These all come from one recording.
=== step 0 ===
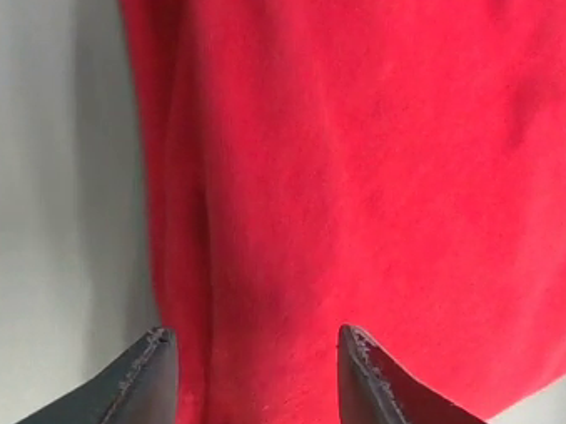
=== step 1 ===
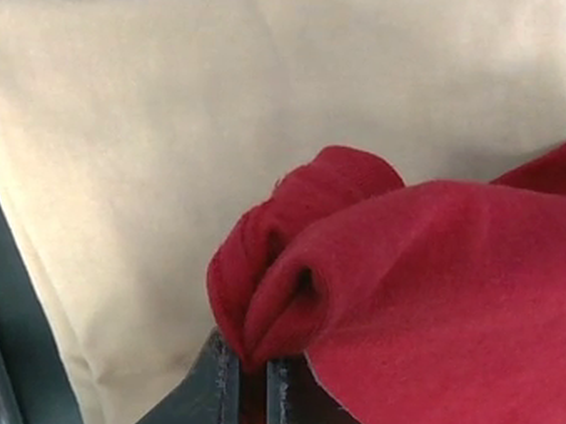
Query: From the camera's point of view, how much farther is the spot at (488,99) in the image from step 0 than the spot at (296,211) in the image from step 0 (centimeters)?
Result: 5.2
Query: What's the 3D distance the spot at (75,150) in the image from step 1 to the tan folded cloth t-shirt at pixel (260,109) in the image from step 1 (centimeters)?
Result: 6.8
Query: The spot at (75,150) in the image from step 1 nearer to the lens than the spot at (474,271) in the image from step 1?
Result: No
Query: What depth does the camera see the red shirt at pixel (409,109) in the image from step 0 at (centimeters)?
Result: 20.2
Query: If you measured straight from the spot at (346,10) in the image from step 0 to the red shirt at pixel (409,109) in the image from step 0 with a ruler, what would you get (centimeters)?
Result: 3.9
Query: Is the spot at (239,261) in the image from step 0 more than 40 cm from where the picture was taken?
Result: No
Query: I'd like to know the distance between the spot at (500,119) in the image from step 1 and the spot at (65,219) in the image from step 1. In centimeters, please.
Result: 16.5
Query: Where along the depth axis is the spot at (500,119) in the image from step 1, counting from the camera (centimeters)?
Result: 25.2
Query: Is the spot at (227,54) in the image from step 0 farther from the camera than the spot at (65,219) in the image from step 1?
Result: No
